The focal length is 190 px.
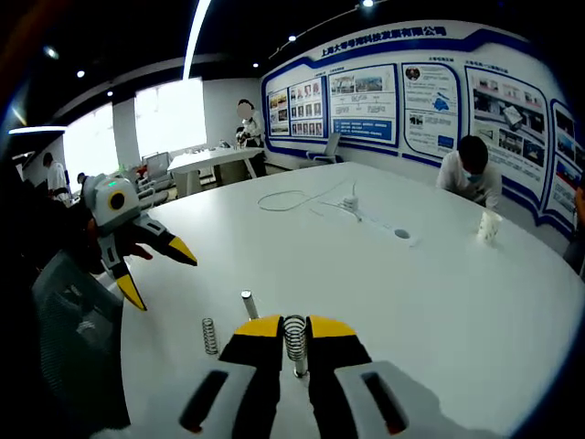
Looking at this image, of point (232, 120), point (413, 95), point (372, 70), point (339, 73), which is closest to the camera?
point (413, 95)

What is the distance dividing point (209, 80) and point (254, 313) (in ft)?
17.023

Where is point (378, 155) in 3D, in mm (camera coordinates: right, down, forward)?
(1063, -908, 2185)

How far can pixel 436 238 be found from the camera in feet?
1.246

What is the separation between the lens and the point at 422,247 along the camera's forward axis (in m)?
0.354

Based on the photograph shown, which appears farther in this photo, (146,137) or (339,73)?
(146,137)

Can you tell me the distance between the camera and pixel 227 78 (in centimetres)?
350.4

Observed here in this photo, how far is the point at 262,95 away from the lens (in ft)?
13.531

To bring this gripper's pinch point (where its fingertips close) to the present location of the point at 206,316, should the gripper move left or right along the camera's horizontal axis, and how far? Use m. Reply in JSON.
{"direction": "left", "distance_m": 0.135}

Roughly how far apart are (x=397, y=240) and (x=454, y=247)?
0.159 meters

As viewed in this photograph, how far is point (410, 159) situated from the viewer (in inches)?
71.74

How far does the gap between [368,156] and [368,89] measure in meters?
0.942

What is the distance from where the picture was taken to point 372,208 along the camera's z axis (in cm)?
54.0

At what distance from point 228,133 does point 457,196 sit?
474.8cm

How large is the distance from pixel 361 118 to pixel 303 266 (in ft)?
8.311

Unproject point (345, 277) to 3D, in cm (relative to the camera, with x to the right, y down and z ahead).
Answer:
(8.1, 8.5, 30.2)

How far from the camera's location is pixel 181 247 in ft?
0.710

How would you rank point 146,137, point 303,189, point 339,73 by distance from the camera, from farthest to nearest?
point 146,137, point 339,73, point 303,189

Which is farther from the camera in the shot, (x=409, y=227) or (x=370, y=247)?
(x=409, y=227)

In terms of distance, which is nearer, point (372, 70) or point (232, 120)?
point (372, 70)

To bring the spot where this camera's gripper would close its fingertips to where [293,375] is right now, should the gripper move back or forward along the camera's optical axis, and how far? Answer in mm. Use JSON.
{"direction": "forward", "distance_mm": 40}

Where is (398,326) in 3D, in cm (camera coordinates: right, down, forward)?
(13.7, 13.6, 20.7)

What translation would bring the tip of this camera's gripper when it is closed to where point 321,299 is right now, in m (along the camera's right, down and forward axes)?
(0.033, 0.046, 0.140)

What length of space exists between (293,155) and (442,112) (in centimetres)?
304.7

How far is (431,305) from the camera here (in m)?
0.223

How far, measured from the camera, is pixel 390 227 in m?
0.438

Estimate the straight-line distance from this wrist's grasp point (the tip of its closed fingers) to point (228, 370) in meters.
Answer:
0.083
